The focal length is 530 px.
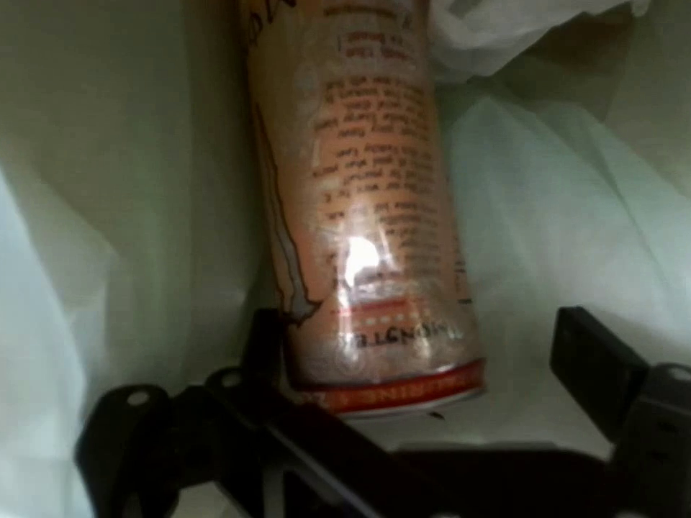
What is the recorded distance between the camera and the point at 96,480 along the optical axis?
84 millimetres

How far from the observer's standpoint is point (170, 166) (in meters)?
0.138

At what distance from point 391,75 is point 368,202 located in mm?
33

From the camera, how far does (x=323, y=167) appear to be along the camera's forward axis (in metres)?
0.132

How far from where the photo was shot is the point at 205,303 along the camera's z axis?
0.147 m

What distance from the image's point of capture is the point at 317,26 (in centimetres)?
13.2

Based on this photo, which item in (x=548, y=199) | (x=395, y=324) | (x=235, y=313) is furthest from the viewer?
(x=548, y=199)

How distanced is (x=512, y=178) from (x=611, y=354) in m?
0.070

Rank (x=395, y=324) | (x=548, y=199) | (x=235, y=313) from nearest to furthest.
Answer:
(x=395, y=324) < (x=235, y=313) < (x=548, y=199)

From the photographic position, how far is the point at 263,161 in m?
0.144

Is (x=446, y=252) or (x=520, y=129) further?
(x=520, y=129)

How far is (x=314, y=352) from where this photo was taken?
13.3 centimetres

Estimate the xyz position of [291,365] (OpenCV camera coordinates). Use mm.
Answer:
(-14, 28, 139)

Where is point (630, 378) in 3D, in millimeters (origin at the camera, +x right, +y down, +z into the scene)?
(67, 28, 127)

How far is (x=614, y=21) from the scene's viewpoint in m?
0.177

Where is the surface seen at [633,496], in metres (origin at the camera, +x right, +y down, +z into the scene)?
(0.040, 0.033, 0.075)

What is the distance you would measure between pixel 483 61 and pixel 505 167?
1.46 inches

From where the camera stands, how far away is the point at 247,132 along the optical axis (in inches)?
6.22

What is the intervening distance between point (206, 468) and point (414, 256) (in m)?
0.069
